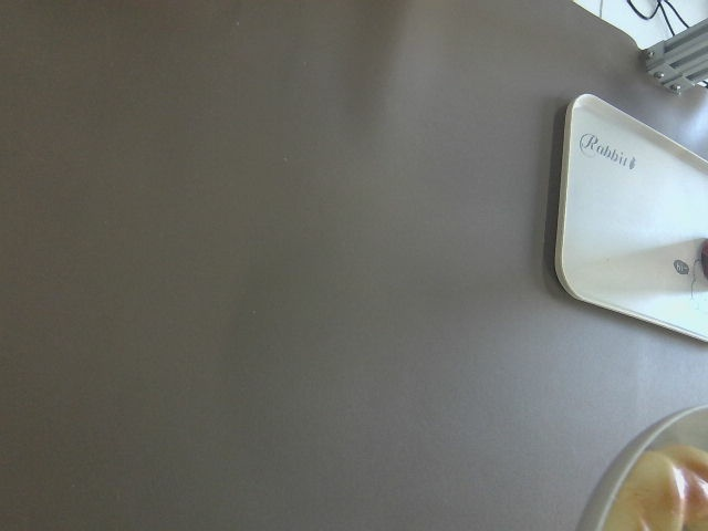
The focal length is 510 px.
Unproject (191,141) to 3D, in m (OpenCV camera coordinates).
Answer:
(-0.109, -0.086, 0.347)

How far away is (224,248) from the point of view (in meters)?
0.346

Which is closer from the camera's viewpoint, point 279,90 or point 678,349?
point 279,90

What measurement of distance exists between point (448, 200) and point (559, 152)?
15.8cm

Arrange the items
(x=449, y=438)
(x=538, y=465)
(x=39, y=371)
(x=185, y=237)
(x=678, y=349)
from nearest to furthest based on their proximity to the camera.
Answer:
(x=39, y=371) → (x=185, y=237) → (x=449, y=438) → (x=538, y=465) → (x=678, y=349)

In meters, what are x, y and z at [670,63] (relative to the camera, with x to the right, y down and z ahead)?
(0.365, -0.237, 0.591)

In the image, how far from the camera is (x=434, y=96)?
452mm

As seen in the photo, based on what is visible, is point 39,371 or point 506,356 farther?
point 506,356

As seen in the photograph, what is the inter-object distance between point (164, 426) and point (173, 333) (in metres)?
0.056

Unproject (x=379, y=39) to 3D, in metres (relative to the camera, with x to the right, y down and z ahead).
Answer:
(0.022, -0.194, 0.435)

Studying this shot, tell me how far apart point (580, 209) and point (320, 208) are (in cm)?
28.6

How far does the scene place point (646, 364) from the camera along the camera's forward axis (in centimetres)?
52.9

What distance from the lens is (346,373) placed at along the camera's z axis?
372 millimetres

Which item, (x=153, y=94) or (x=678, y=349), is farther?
(x=678, y=349)

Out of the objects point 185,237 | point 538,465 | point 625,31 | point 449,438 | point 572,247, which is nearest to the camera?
point 185,237

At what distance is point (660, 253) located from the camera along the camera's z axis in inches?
22.39

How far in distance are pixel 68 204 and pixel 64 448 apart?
5.54 inches

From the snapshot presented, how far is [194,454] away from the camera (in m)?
0.317

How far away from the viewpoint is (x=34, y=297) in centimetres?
29.1

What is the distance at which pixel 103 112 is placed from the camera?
0.324 m

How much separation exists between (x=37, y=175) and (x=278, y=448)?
0.224m

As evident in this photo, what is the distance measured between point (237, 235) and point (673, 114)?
1.867ft

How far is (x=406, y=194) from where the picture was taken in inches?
16.61
